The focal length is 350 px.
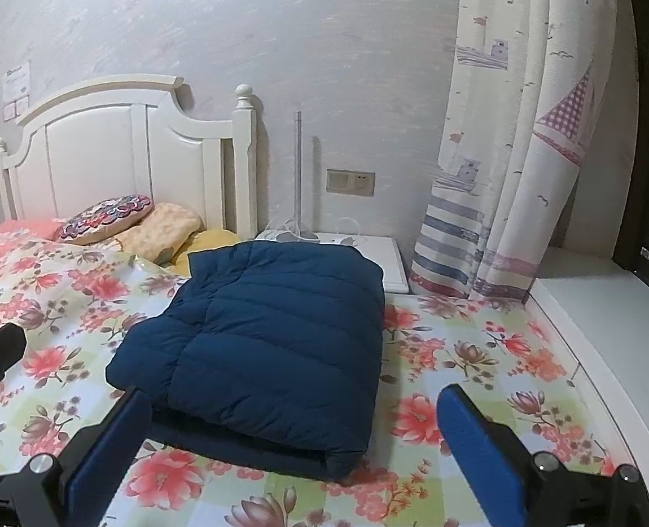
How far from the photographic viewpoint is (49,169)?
1.25 meters

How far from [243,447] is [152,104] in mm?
1295

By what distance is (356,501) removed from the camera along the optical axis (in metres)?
0.26

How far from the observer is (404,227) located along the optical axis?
129.8 centimetres

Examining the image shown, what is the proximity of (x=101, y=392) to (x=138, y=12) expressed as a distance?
145.8 cm

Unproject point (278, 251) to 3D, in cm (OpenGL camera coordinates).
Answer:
(-6.4, 1.6, -48.2)

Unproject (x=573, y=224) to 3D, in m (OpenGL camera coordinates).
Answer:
(0.637, 0.113, -0.722)

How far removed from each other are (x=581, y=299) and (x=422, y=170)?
80.8 cm

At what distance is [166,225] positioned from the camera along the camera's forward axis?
1.11 m

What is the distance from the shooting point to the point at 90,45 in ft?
3.46

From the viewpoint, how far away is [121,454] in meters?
0.07

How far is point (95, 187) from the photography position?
1283mm

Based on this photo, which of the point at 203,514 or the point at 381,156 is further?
the point at 381,156

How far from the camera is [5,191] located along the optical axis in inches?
50.85

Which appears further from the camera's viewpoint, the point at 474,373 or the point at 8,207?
the point at 8,207

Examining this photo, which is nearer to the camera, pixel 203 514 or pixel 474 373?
pixel 203 514

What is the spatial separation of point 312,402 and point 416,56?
1189 mm
